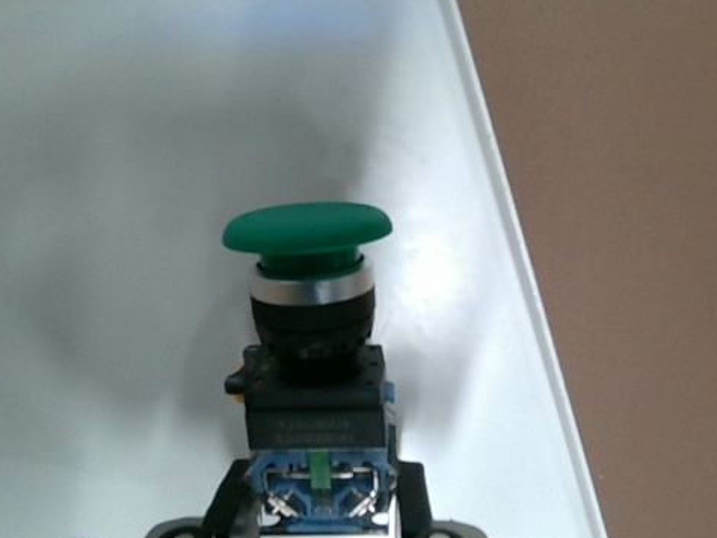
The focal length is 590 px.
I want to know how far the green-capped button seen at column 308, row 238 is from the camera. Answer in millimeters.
128 millimetres
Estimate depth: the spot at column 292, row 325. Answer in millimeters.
127 millimetres
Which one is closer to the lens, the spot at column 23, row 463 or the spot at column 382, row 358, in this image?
the spot at column 382, row 358
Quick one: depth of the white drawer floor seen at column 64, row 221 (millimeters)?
172 millimetres
